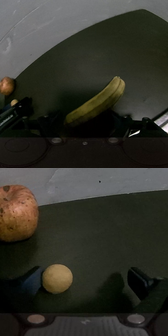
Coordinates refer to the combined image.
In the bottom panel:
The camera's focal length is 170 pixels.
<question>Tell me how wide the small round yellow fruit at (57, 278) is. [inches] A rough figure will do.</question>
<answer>Roughly 1 in.</answer>
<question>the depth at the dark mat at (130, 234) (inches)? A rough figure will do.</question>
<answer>Roughly 8 in.</answer>
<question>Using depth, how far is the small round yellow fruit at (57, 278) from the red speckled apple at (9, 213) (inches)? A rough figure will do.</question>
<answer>Roughly 3 in.</answer>
